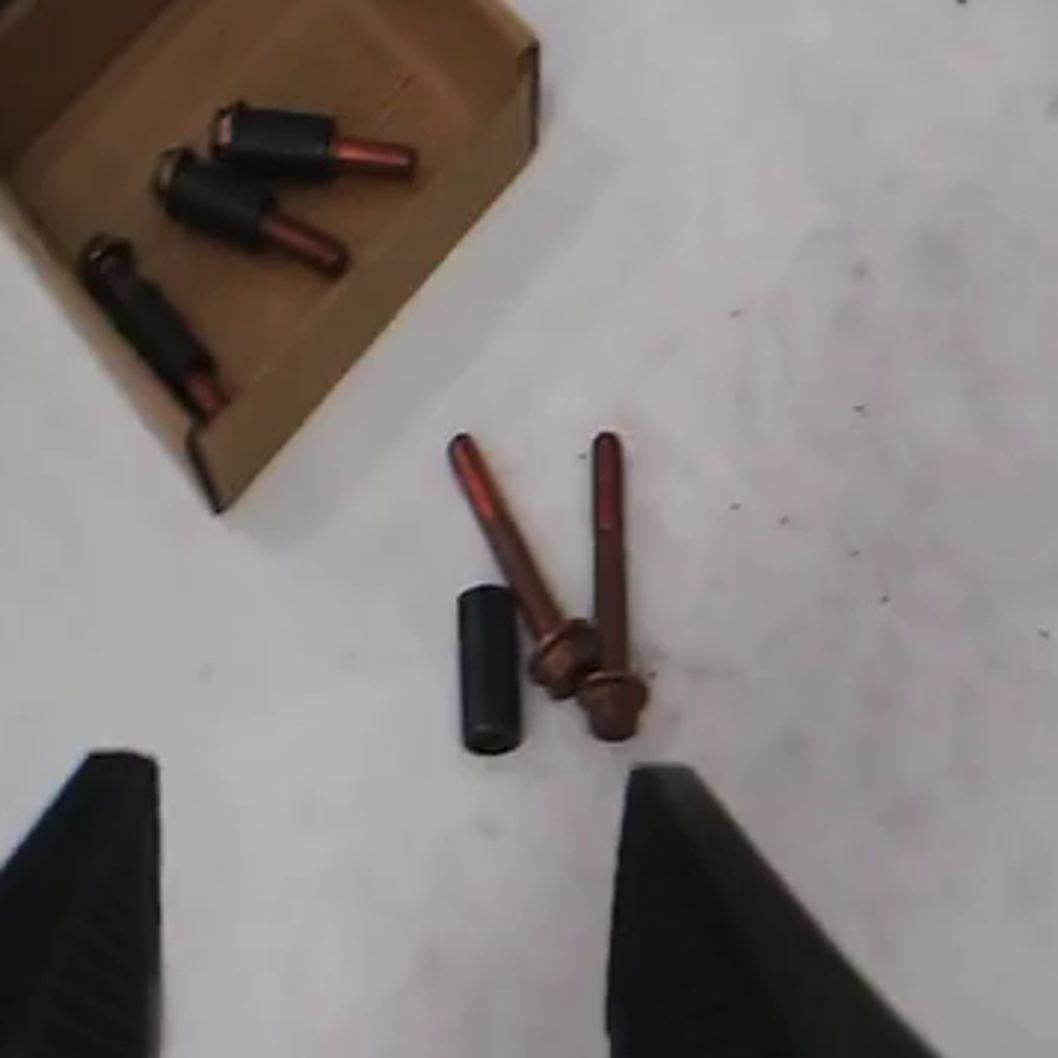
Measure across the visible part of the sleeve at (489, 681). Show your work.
Real size ≈ 4.5 cm
Opposite edges: (487, 585), (492, 753)
Apparent size = √((492 - 487)² + (753 - 585)²) = 168 px
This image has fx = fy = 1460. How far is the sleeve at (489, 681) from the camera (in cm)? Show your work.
Depth = focal length · real size / apparent size = 1460 · 4.5 / 168 = 39.1 cm
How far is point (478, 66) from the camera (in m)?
0.457
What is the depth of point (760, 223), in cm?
44.3
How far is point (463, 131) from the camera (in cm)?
47.2
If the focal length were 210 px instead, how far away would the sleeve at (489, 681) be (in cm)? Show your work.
Depth = focal length · real size / apparent size = 210 · 4.5 / 168 = 5.6 cm
